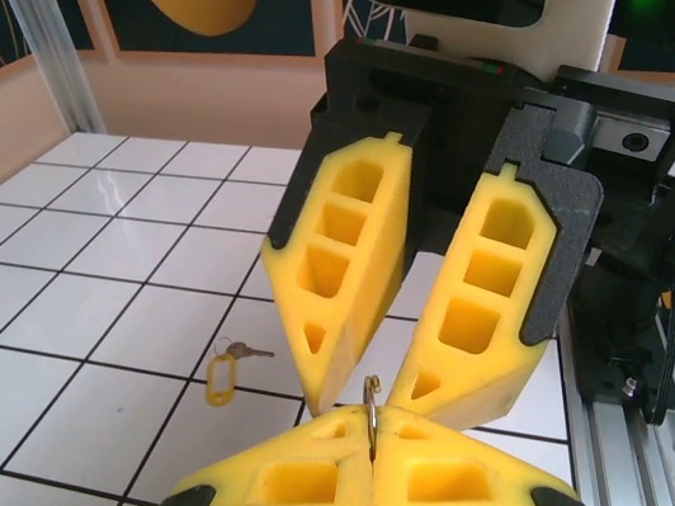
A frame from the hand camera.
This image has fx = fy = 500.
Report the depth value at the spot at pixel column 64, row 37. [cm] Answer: 76.3
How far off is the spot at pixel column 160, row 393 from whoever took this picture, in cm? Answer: 41.1
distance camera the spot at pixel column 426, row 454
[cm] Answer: 7.2
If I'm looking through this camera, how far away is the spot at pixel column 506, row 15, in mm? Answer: 105
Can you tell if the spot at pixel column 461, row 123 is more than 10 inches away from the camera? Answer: No.
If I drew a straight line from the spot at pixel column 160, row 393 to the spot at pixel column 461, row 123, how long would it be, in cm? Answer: 36.2
